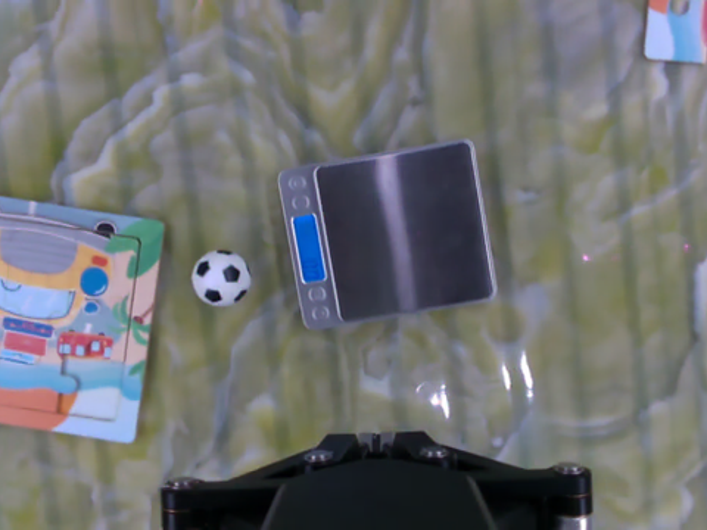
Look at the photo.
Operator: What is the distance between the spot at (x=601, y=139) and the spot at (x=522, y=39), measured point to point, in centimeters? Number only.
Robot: 8.2
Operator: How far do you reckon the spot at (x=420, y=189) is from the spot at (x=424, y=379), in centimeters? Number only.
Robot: 12.5
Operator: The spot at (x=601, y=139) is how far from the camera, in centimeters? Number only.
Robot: 42.3
